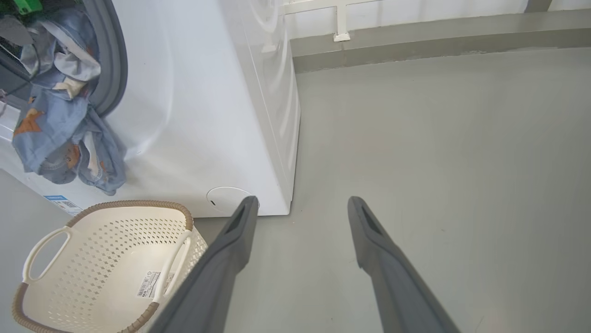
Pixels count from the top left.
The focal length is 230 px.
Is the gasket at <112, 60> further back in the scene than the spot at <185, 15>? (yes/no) yes
